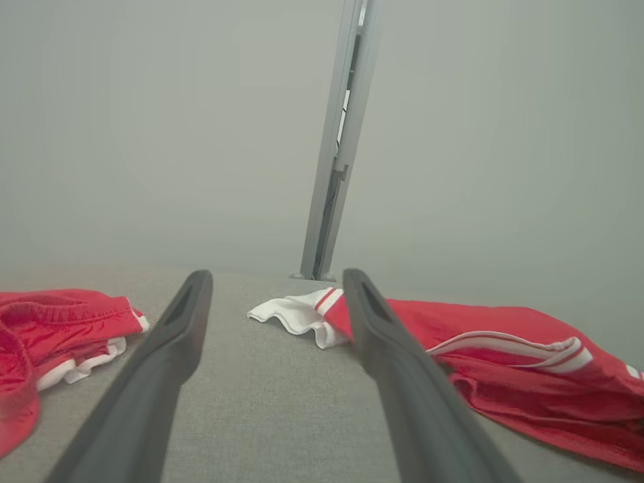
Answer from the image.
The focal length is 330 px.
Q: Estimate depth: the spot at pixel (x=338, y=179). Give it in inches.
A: about 28.5in
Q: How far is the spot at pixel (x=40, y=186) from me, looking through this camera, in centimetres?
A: about 61.3cm
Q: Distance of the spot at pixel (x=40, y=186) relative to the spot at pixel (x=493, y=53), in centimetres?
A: about 94.1cm
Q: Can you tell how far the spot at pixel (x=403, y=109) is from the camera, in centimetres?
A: about 68.8cm
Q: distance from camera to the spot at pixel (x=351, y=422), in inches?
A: about 9.9in
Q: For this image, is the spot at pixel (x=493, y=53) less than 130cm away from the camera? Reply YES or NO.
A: YES
